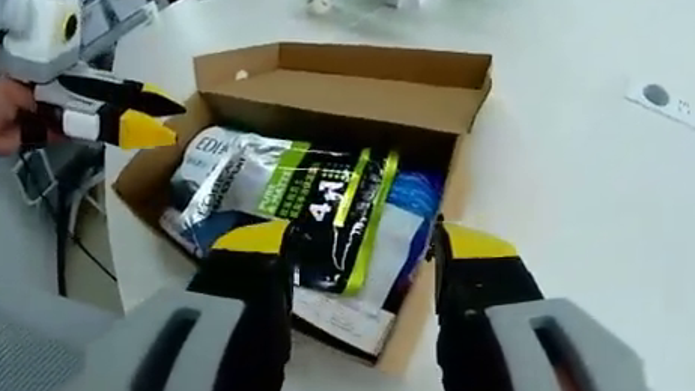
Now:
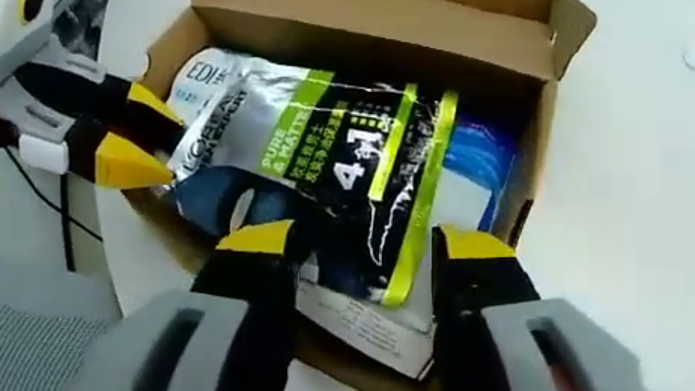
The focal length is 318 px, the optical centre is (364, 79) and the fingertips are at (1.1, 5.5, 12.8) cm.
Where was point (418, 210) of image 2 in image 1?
[368, 232]
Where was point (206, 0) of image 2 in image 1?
[209, 87]
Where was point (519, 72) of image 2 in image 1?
[442, 131]
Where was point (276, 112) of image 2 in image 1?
[267, 172]
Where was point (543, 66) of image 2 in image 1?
[460, 124]
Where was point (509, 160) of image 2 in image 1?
[438, 195]
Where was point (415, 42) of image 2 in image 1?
[365, 117]
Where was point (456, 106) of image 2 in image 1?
[398, 160]
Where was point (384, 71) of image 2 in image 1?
[349, 138]
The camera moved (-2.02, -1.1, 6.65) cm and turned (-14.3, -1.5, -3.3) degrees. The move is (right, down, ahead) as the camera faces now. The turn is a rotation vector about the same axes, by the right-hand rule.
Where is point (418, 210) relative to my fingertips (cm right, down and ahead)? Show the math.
Same point in image 1: (368, 232)
Lens distortion: too large to triangulate
Depth by eye ≈ 13.1 cm
Right of the camera ≈ 2.4 cm
Down from the camera ≈ 5.8 cm
Offset = (right, down, depth) - fingertips = (2.4, 5.8, 13.1) - (1.1, 5.5, 12.8) = (1.3, 0.3, 0.3) cm
Between the fingers? yes
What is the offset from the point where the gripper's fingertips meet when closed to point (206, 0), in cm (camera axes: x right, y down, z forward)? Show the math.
Same point in image 1: (209, 87)
Lens distortion: too large to triangulate
Depth by eye ≈ 26.6 cm
Right of the camera ≈ -14.8 cm
Down from the camera ≈ -7.4 cm
Offset = (right, down, depth) - fingertips = (-14.8, -7.4, 26.6) - (1.1, 5.5, 12.8) = (-15.9, -12.9, 13.8) cm
Between the fingers? no
